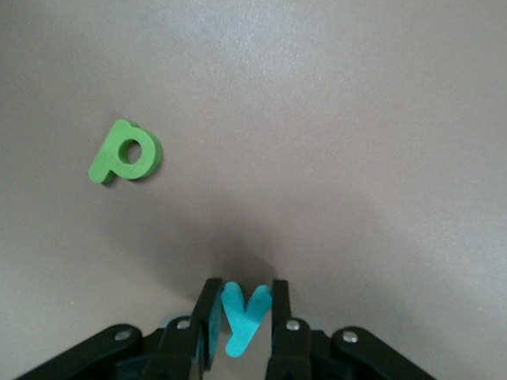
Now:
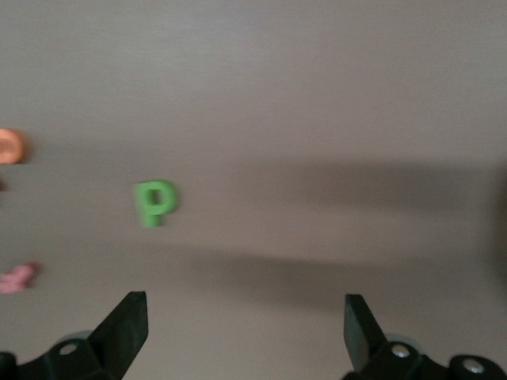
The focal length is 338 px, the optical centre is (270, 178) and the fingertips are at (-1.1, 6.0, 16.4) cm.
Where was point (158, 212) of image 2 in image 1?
[119, 171]
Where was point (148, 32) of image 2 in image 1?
out of view
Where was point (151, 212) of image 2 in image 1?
[112, 167]
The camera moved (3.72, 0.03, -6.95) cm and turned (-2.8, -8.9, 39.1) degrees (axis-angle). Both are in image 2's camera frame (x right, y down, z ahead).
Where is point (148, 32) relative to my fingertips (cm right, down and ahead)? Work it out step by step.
Same point in image 1: out of view, so can't triangulate
Depth by eye ≈ 21.6 cm
Right of the camera ≈ -7.9 cm
Down from the camera ≈ -9.5 cm
From the fingertips = (right, down, depth) − fingertips = (-7.9, -9.5, 21.6) − (-1.1, 6.0, 16.4) = (-6.8, -15.5, 5.2) cm
Would closing now pinch that exact spot? no
